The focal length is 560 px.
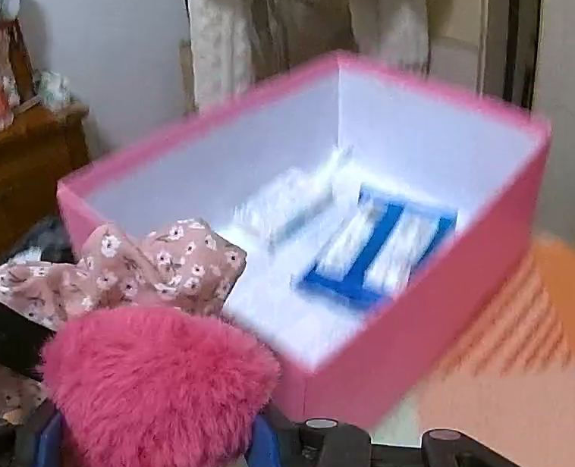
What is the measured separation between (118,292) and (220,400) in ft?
0.18

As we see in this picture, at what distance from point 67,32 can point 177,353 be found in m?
1.47

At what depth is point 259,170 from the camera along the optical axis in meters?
0.46

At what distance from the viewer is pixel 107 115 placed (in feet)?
5.08

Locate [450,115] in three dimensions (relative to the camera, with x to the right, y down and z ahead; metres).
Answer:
(0.133, -0.093, 0.432)

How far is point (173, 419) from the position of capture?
0.12 meters

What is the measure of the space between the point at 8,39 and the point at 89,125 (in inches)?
16.62

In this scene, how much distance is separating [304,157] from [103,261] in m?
0.36

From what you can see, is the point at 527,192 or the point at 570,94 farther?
the point at 570,94

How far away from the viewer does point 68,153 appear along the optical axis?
1.12m

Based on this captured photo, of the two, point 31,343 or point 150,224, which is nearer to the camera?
point 31,343

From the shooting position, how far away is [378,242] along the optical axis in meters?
0.41

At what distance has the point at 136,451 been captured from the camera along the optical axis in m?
0.11

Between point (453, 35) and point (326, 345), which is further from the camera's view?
point (453, 35)

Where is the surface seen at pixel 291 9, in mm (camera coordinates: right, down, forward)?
(34, -603, 1451)

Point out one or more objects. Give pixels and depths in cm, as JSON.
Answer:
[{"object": "pink fluffy heart", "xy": [157, 401], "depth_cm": 11.5}]

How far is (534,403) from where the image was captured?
321mm

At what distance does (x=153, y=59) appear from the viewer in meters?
1.56
